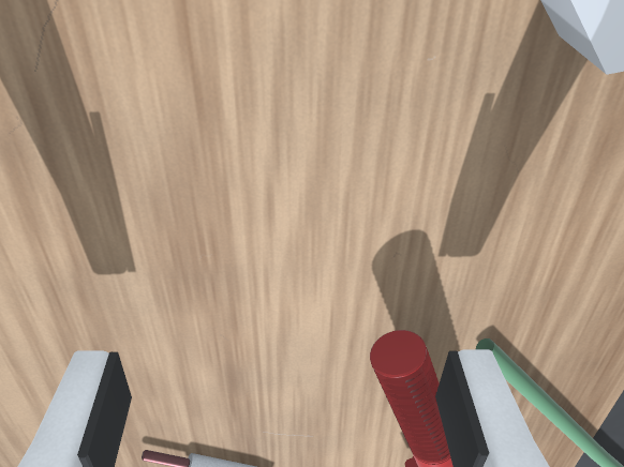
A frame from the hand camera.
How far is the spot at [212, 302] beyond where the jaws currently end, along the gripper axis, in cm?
2.4 cm
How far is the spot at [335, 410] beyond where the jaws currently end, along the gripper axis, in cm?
2.6 cm
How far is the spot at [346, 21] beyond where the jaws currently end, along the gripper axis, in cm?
2.5 cm
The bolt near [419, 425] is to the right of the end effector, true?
yes
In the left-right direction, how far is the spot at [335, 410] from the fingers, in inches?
right 0.7 in
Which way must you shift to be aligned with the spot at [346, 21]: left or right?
right
